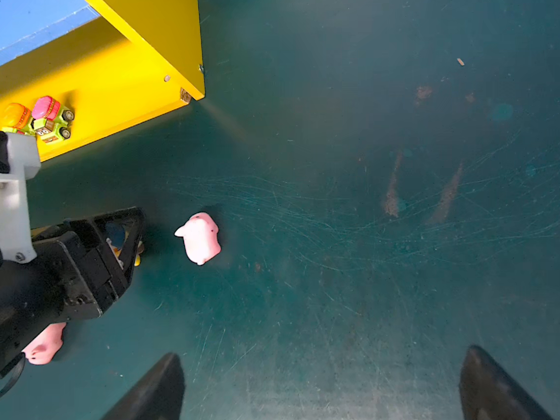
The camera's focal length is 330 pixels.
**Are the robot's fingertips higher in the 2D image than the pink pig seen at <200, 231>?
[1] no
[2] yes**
1

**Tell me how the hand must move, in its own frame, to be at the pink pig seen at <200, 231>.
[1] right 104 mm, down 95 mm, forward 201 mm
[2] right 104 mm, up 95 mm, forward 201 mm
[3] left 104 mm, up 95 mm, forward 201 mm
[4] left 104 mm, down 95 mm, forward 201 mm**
4

